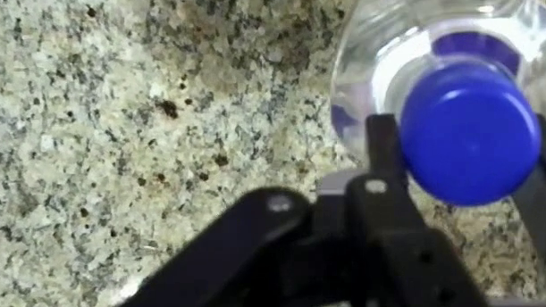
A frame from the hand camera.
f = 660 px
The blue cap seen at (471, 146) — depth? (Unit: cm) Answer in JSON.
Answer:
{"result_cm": 13.6}
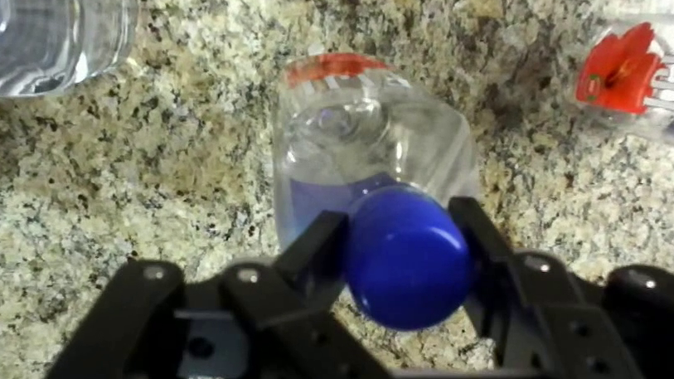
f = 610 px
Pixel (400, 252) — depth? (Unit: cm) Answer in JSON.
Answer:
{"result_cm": 14.0}
